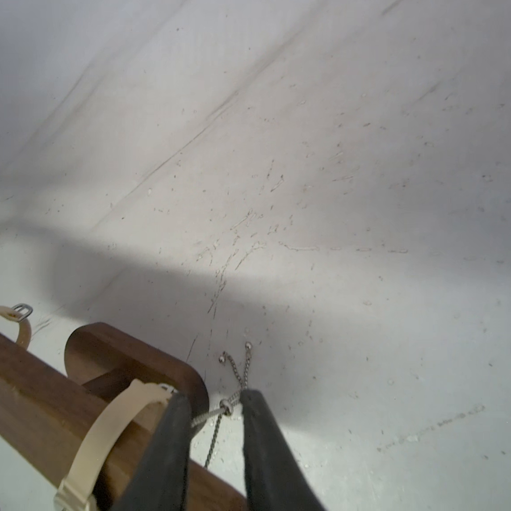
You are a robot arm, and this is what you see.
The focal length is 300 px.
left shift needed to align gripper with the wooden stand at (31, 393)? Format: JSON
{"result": true}
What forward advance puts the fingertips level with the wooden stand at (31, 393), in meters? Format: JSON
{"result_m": 0.046}
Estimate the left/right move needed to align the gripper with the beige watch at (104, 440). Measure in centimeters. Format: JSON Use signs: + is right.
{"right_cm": -4.9}
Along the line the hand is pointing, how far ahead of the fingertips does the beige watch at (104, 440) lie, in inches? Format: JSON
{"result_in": 0.8}
